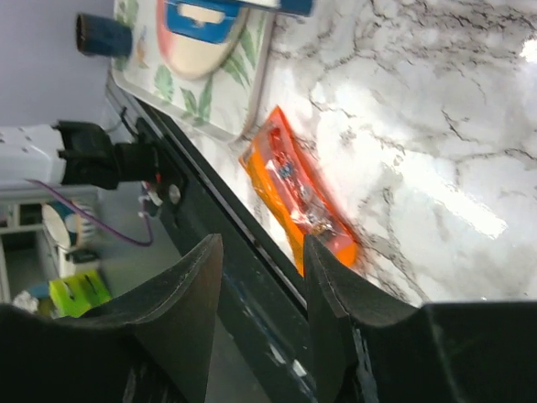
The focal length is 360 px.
**Question:** In image coordinates, is the end effector's position left of the orange pack?
a. No
b. Yes
**Answer:** b

**Question:** Are the fingertips left or right of the tray near (217,103) from this viewpoint?
a. left
b. right
**Answer:** b

**Question:** Looking at the picture, is the orange pack down or up from the tray near (217,103)? Just say which.
a. down
b. up
**Answer:** a

